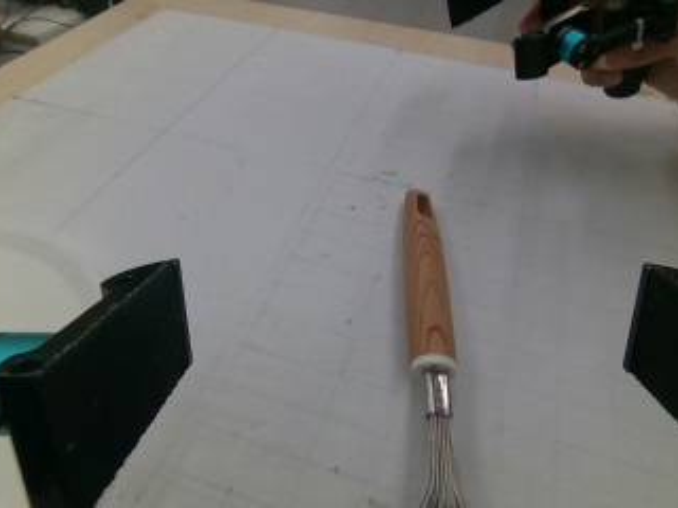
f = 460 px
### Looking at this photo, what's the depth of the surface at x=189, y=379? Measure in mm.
203 millimetres.

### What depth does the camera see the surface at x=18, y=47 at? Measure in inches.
It's about 71.1 inches away.

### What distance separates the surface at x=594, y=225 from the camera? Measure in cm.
Estimated at 27.6 centimetres.

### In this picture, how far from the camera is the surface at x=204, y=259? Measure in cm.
I'd estimate 25.2 centimetres.

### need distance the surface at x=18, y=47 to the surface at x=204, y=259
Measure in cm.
Around 209.0 centimetres, point to point.

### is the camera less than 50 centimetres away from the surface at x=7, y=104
yes

